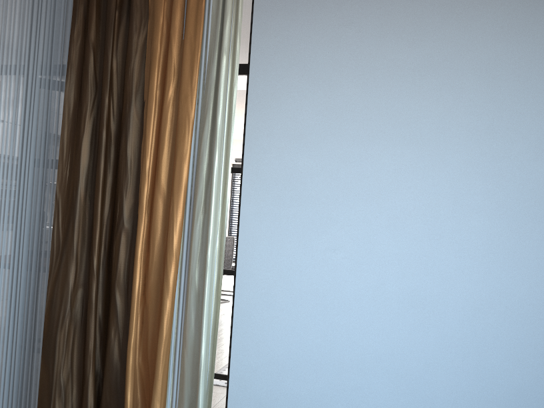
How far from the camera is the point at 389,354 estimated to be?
2.56 m

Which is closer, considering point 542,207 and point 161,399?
point 542,207

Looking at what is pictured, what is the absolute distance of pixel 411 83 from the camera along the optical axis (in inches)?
101

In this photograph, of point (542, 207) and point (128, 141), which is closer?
point (542, 207)

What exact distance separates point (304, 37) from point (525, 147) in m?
1.05

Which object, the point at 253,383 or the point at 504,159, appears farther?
the point at 253,383

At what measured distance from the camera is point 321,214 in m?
2.64

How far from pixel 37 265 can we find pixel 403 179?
1805 millimetres

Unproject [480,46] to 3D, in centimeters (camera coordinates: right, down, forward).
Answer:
(87, -66, 251)

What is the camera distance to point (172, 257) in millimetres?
2645

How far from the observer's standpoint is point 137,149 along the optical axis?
2762mm

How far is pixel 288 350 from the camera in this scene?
2.66 meters

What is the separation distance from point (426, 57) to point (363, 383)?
4.69 ft

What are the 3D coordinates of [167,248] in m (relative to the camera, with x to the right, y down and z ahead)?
(-0.48, 0.20, 2.66)

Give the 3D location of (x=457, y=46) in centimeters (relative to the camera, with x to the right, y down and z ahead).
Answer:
(78, -67, 253)

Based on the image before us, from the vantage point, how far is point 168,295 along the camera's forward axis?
2.63 m

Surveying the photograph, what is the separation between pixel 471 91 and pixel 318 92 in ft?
2.12

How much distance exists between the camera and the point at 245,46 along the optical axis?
9.77 ft

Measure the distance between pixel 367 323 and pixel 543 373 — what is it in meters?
0.72

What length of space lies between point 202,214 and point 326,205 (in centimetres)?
56

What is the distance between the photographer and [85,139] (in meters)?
2.75
